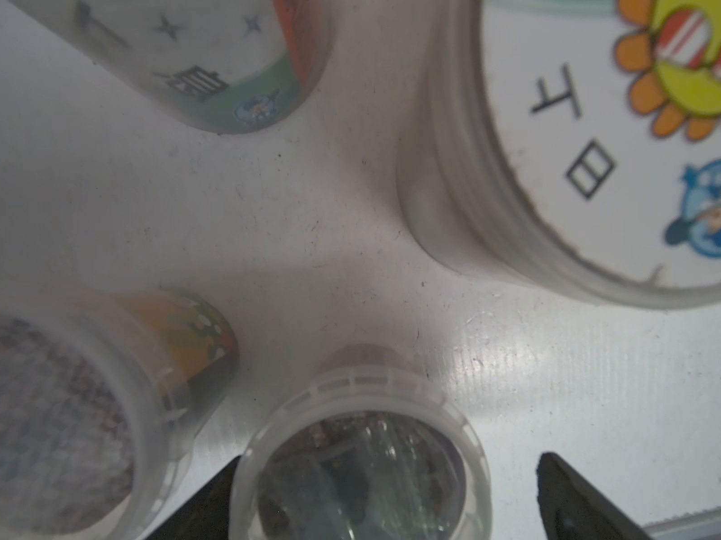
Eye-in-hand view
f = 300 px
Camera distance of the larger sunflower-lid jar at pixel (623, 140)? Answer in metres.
0.046
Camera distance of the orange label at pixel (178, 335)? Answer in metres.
0.095
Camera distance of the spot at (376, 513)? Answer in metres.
0.076
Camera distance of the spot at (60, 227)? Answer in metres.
0.127
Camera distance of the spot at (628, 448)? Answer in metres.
0.140
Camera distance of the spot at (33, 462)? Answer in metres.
0.071
